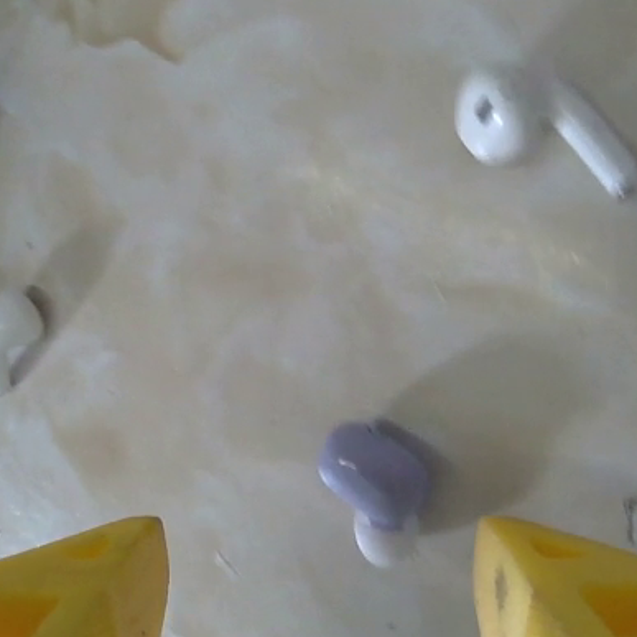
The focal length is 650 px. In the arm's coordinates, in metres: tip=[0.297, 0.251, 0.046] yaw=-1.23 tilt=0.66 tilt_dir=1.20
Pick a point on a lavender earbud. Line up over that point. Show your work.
Lavender earbud: at (369, 469)
Where the gripper would land: (399, 492)
Offset right in the picture ~ -0.006 m
Offset up in the picture ~ 0.004 m
Picture right, in the arm's axes = (cos(yaw), sin(yaw)) = (cos(-1.23), sin(-1.23)) = (0.334, -0.942)
Picture up, in the arm's axes = (-sin(yaw), cos(yaw)) = (0.942, 0.334)
Move = offset right * picture right + offset up * picture up = -0.006 * (0.334, -0.942) + 0.004 * (0.942, 0.334) = (0.002, 0.007) m
Goal = tip + move = (0.297, 0.251) + (0.002, 0.007) = (0.299, 0.258) m
Length of the move = sqrt(0.002**2 + 0.007**2) = 0.007 m
Lined up before moving (within 0.02 m)? 0.007 < 0.02, so yes
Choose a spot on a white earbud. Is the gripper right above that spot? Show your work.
White earbud: at (13, 326)
Where the gripper would land: (399, 492)
Offset right in the picture ~ -0.107 m
Offset up in the picture ~ 0.027 m
Picture right, in the arm's axes = (cos(yaw), sin(yaw)) = (cos(-1.23), sin(-1.23)) = (0.334, -0.942)
Picture up, in the arm's axes = (-sin(yaw), cos(yaw)) = (0.942, 0.334)
Move = offset right * picture right + offset up * picture up = -0.107 * (0.334, -0.942) + 0.027 * (0.942, 0.334) = (-0.010, 0.110) m
Goal = tip + move = (0.297, 0.251) + (-0.010, 0.110) = (0.287, 0.361) m
Length of the move = sqrt((-0.010)**2 + 0.110**2) = 0.110 m
Lined up (within 0.02 m)? 0.110 >= 0.02, so no
